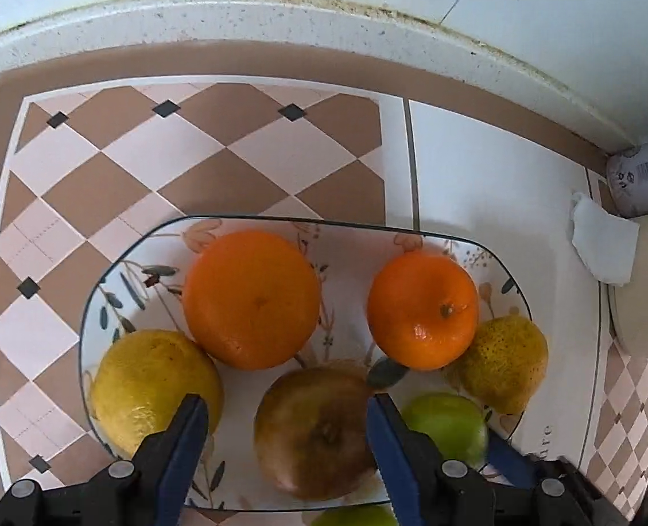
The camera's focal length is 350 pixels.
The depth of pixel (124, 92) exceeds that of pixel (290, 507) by 4 cm.
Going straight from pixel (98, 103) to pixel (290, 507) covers 28 cm.
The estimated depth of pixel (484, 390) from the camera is 17 cm.
